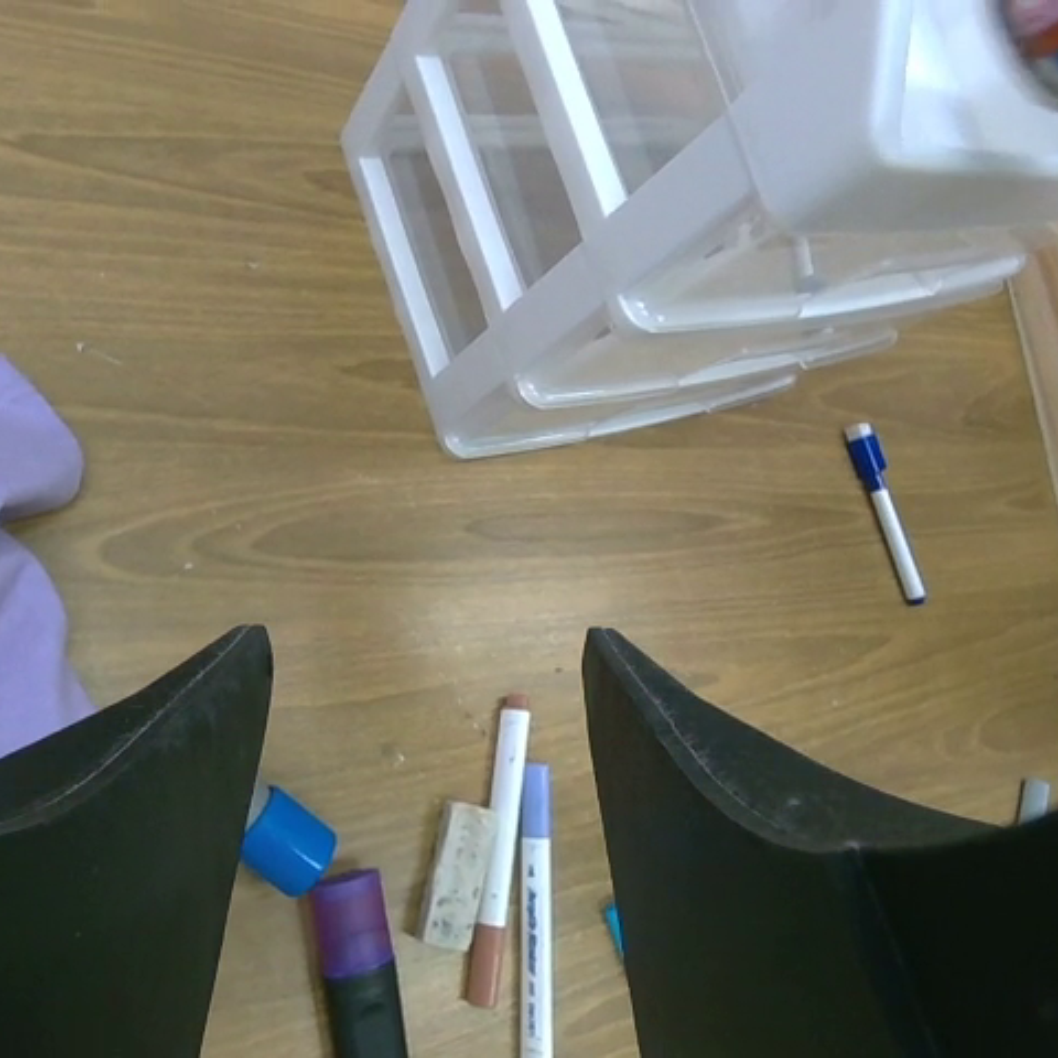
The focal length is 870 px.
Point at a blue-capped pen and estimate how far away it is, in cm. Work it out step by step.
Location: (865, 450)
Edges: (855, 424), (924, 600)
Size in the image = √((924 − 855)² + (600 − 424)²) = 189 px
Real size ≈ 11.1 cm
Depth = focal length × real size ÷ size in the image = 870 × 11.1 ÷ 189 = 51.1 cm
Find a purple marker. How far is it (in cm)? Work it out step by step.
Location: (351, 915)
Edges: (323, 973), (393, 962)
Size in the image = √((393 − 323)² + (973 − 962)²) = 71 px
Real size ≈ 2.5 cm
Depth = focal length × real size ÷ size in the image = 870 × 2.5 ÷ 71 = 30.6 cm
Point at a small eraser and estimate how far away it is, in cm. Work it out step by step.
Location: (468, 825)
Edges: (442, 946), (473, 806)
Size in the image = √((473 − 442)² + (946 − 806)²) = 143 px
Real size ≈ 5.3 cm
Depth = focal length × real size ÷ size in the image = 870 × 5.3 ÷ 143 = 32.2 cm
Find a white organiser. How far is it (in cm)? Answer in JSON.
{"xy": [644, 210], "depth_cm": 24.9}
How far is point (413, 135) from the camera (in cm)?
37.3
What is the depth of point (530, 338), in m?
0.311
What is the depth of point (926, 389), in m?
0.562
